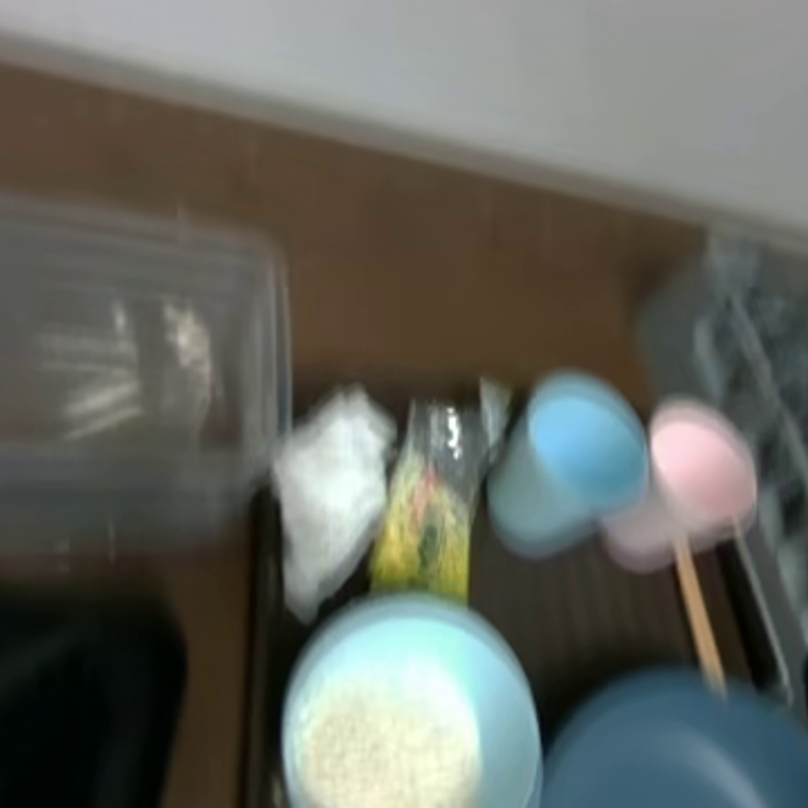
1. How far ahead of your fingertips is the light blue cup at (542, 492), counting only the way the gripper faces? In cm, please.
26.5 cm
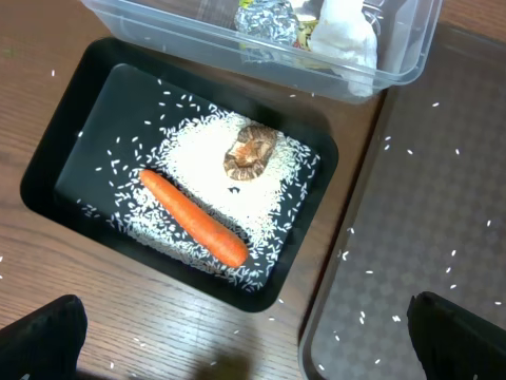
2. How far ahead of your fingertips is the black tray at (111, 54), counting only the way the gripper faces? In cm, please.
31.8 cm
